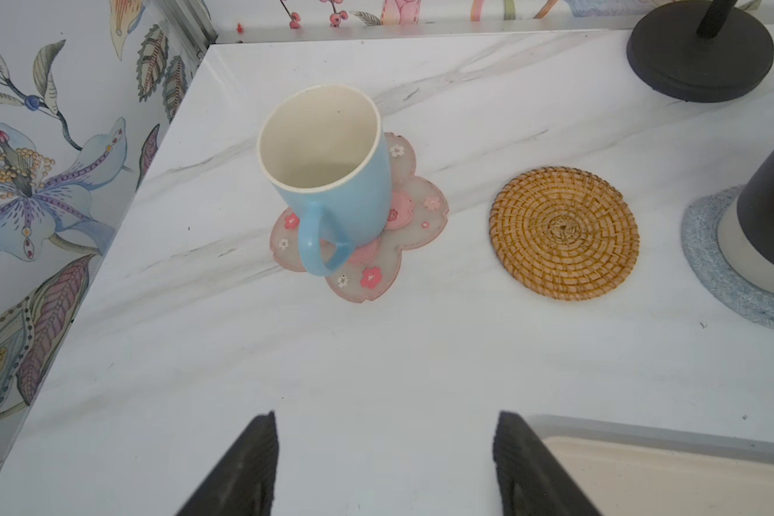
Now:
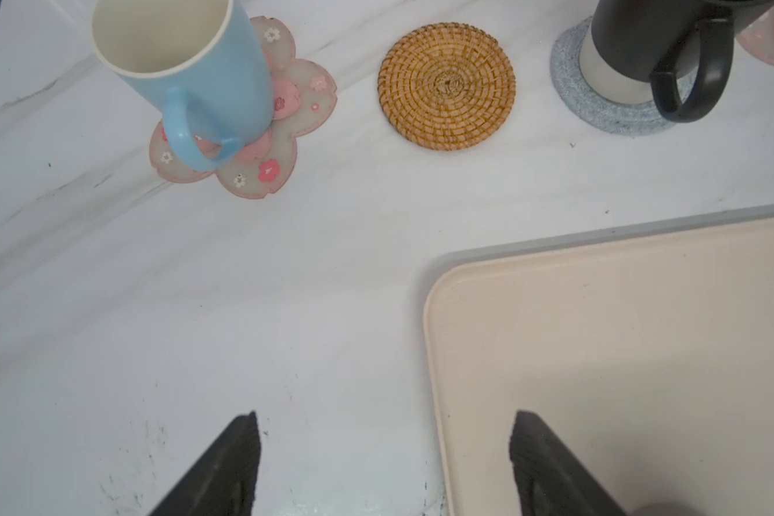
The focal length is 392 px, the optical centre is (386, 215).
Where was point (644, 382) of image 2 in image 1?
out of view
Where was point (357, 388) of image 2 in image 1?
out of view
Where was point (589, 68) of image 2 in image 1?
[730, 245]
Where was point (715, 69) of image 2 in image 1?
out of view
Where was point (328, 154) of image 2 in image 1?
[431, 274]
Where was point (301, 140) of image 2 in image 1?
[406, 254]
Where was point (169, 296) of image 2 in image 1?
[256, 378]
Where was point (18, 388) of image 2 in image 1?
[110, 430]
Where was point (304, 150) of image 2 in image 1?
[408, 264]
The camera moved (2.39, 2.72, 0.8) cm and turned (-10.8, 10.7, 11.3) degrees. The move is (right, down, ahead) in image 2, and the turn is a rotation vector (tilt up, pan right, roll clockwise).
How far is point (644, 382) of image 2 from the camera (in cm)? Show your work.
In image 1: out of view, so can't triangulate
Depth ≈ 24.3 cm
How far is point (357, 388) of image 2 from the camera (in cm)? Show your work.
In image 1: out of view, so can't triangulate
Depth ≈ 25.6 cm
